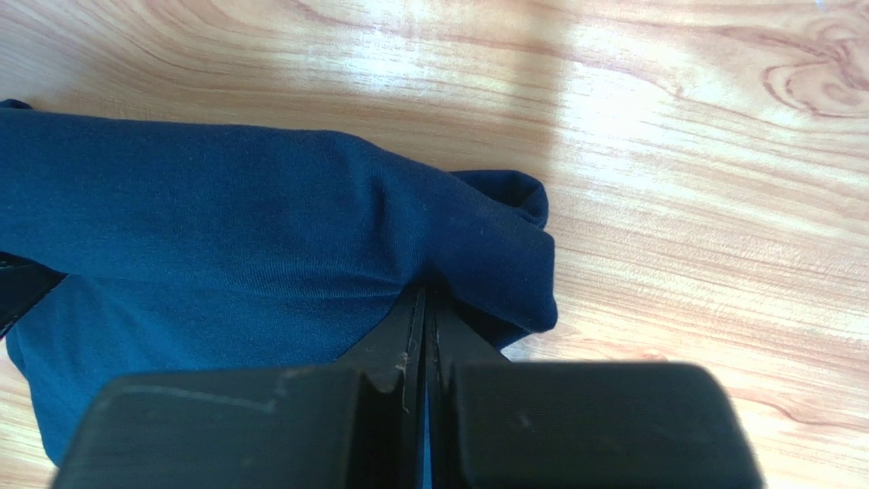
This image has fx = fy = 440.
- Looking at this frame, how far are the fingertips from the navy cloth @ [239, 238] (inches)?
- ~2.4 inches.
